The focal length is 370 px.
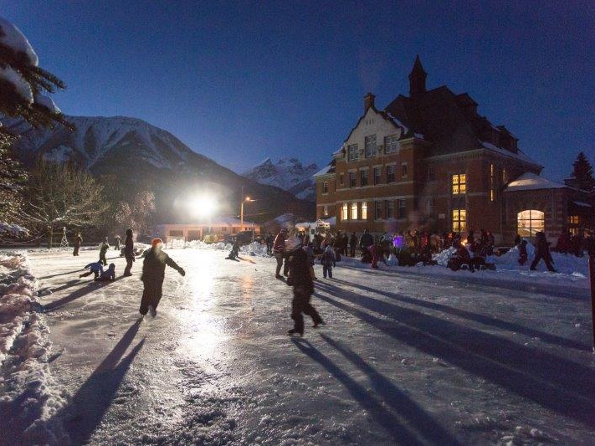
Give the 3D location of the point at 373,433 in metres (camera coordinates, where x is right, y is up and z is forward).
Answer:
(0.63, -1.73, 2.99)

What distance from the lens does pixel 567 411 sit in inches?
132

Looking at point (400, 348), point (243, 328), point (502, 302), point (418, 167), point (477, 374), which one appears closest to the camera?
point (477, 374)

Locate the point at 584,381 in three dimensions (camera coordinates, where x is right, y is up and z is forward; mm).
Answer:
(3255, -1792, 4059)

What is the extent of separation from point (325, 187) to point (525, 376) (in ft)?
126

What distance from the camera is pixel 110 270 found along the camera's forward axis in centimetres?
1289

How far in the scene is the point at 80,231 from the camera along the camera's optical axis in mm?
44301

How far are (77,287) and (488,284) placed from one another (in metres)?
12.9

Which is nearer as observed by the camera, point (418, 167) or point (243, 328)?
point (243, 328)

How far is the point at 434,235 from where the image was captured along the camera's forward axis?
2372 cm

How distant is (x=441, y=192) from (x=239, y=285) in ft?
78.8

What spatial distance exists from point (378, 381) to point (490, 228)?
27906 mm

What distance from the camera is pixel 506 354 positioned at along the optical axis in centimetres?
504

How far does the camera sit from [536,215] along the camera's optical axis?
27.1m

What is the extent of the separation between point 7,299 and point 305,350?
25.3 ft

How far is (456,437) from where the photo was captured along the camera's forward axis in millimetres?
2938

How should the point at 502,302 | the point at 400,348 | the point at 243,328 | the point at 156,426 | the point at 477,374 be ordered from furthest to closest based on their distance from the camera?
the point at 502,302, the point at 243,328, the point at 400,348, the point at 477,374, the point at 156,426

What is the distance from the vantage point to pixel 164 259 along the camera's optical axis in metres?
7.68

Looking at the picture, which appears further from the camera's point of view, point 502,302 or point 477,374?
point 502,302

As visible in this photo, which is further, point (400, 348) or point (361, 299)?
point (361, 299)

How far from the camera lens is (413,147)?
31.7 metres

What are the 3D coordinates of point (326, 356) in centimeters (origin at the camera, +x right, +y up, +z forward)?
(41, -183, 504)

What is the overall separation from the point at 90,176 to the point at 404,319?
47175 mm
